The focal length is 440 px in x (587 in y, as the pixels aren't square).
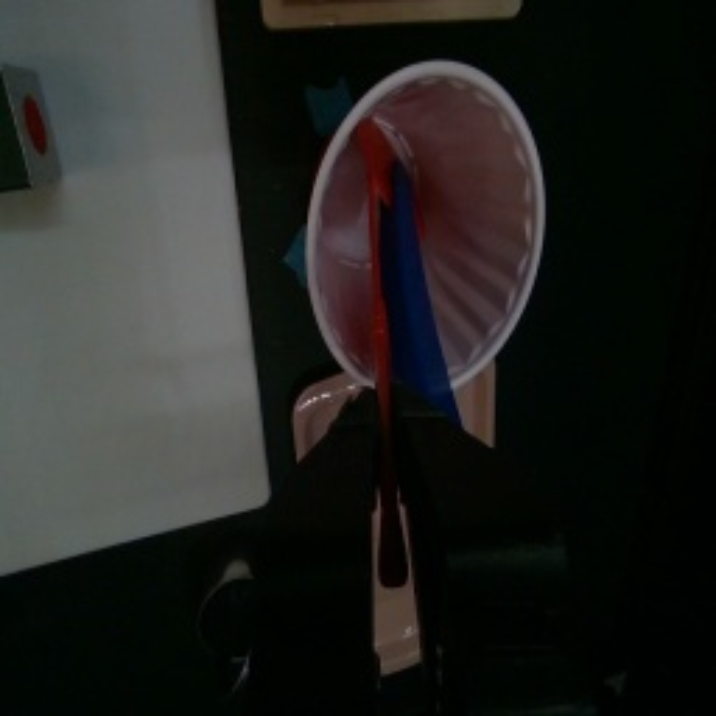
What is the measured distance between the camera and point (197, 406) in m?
0.286

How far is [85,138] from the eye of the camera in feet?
0.747

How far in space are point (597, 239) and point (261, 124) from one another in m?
0.255

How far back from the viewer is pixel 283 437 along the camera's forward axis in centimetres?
30.9

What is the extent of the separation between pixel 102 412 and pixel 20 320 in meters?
0.058

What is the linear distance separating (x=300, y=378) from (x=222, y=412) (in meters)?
0.054

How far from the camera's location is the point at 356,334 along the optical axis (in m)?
0.203

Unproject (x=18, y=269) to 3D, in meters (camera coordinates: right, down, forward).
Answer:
(-0.187, -0.036, 0.236)

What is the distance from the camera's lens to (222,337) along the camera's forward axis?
27.7cm

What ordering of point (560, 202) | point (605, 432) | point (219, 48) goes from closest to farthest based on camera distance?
point (219, 48) → point (560, 202) → point (605, 432)

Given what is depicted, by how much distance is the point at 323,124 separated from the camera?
0.257m

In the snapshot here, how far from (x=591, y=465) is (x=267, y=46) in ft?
1.231

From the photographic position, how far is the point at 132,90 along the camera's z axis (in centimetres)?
22.7

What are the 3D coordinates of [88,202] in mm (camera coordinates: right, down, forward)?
(-149, -64, 236)

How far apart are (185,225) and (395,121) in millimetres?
129

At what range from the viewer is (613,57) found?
0.969 ft

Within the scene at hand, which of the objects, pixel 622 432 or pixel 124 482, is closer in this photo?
pixel 124 482

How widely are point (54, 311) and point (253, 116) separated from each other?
14.1 cm

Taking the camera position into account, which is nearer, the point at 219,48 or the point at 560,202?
the point at 219,48

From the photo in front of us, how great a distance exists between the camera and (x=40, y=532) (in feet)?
0.922

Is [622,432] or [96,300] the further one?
[622,432]

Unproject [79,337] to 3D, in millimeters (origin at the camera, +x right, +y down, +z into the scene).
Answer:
(-165, -10, 254)

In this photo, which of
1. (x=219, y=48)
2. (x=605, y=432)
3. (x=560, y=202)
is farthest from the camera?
(x=605, y=432)
